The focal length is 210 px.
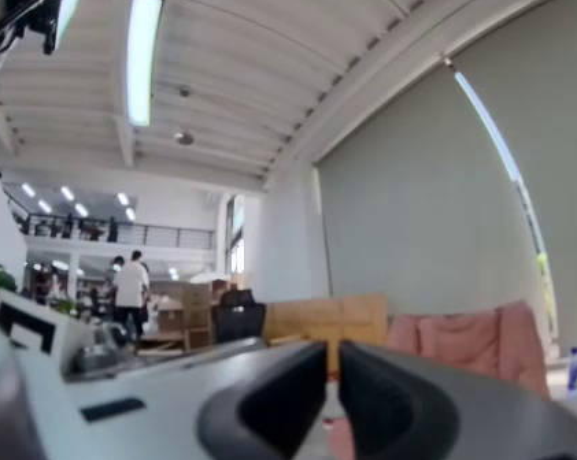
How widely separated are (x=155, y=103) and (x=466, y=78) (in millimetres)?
2631

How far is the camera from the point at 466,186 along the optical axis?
0.893 metres

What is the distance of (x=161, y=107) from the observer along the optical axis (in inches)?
72.19

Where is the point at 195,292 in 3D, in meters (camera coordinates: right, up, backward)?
(-1.385, -0.889, -2.892)

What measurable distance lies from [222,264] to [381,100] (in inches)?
138.32

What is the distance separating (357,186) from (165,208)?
379.1 centimetres

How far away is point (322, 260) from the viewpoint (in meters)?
1.987

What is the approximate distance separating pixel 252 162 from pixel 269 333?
2.239 metres

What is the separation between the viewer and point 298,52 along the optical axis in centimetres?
141.6

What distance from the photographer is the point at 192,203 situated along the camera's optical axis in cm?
419.6

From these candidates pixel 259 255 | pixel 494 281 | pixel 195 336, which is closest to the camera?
pixel 494 281

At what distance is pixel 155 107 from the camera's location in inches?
71.77

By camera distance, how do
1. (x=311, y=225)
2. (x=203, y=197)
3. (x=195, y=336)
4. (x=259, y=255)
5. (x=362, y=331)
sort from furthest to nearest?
(x=203, y=197)
(x=259, y=255)
(x=195, y=336)
(x=311, y=225)
(x=362, y=331)

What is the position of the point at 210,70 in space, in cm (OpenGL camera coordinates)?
(-72.1, 137.0, -154.1)

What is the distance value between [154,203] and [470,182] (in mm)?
4779

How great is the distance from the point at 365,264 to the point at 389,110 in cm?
131.8

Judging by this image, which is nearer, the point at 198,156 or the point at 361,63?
the point at 361,63

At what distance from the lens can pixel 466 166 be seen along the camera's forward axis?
89.7 cm

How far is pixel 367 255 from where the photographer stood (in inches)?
60.35

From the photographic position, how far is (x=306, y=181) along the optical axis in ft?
7.455

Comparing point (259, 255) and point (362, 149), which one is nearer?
point (362, 149)

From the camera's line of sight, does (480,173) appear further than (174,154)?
No

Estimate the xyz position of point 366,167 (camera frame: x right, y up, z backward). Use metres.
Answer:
(0.655, 0.546, -1.643)
